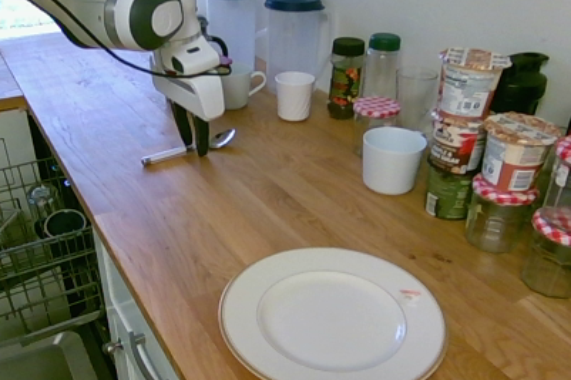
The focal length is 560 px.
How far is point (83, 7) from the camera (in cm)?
81.0
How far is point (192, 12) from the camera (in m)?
0.88
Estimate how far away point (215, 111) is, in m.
0.91
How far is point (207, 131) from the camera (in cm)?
97.7
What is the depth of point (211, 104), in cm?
89.7
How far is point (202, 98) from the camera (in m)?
0.89
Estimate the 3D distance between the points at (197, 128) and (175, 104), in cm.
7.7
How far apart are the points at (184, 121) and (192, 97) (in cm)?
12.9
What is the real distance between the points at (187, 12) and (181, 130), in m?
0.24
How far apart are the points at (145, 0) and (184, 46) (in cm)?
12.2
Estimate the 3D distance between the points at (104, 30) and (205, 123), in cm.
23.4
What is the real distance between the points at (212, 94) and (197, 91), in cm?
2.8
